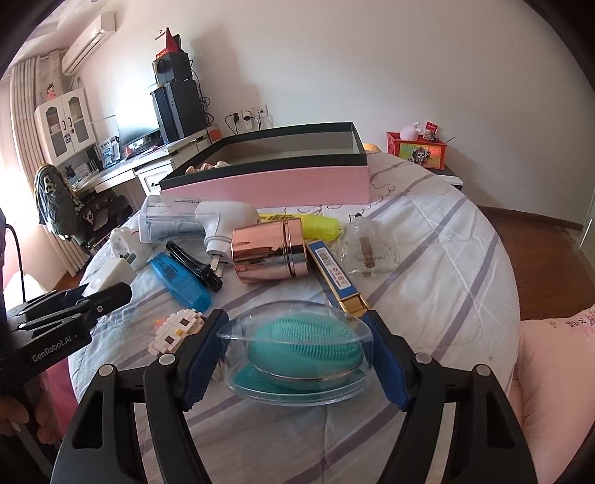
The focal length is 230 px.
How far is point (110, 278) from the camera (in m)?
0.139
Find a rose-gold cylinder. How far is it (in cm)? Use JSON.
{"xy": [269, 251], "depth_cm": 15.2}
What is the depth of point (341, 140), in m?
0.401
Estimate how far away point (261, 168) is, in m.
0.240
